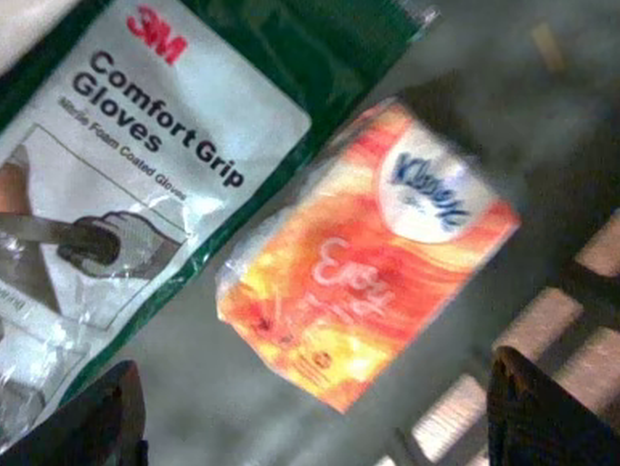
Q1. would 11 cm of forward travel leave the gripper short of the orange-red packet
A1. No.

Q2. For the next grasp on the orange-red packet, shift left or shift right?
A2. Right.

